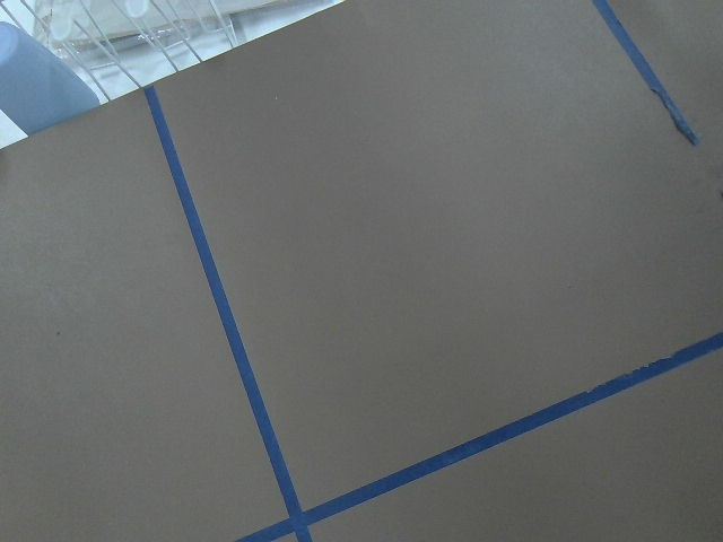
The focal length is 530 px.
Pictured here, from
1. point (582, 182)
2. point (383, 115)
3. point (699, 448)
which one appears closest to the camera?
point (699, 448)

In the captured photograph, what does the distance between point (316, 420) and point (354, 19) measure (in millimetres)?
357

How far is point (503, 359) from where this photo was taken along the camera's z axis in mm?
401

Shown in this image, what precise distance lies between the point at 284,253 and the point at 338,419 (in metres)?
0.142

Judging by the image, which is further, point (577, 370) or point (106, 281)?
point (106, 281)

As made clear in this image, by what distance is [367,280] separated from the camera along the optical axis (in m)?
0.426

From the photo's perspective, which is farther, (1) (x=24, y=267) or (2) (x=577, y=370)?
(1) (x=24, y=267)

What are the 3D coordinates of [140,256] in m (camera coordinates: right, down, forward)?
(-0.190, -0.015, 0.451)

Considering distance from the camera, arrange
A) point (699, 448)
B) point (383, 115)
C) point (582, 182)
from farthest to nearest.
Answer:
1. point (383, 115)
2. point (582, 182)
3. point (699, 448)

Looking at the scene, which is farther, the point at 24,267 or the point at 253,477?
the point at 24,267

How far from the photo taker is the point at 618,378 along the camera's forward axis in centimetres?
39.0

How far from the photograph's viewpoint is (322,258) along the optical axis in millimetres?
434

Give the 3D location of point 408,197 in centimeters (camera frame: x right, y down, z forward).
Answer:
(3.9, -6.4, 43.9)

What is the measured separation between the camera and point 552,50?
0.457 metres

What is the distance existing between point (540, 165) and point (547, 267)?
0.284 feet

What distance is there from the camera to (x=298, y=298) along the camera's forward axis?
0.428 m

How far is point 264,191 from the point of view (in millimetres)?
453

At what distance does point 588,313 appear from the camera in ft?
1.322

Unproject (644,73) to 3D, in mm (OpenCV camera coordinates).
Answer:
(239, -170, 443)

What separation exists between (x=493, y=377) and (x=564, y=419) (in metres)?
0.058

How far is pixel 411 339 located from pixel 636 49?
31.6 cm

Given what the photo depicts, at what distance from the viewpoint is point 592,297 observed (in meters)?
0.405

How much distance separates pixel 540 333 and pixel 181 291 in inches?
11.49
